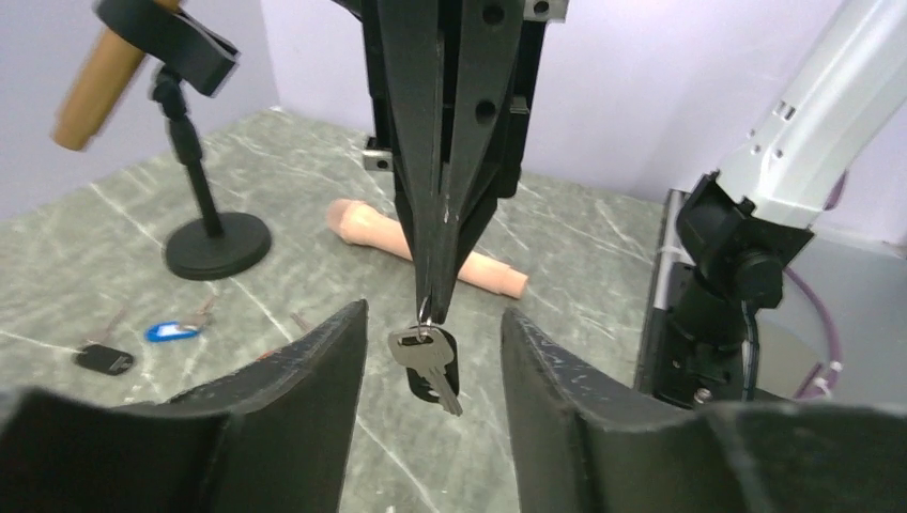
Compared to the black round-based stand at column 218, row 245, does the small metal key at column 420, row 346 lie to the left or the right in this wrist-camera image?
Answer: right
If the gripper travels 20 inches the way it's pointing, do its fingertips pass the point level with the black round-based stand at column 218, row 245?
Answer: yes
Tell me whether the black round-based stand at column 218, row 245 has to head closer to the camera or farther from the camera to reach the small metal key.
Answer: closer
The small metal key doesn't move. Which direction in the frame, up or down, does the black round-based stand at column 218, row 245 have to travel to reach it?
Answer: down
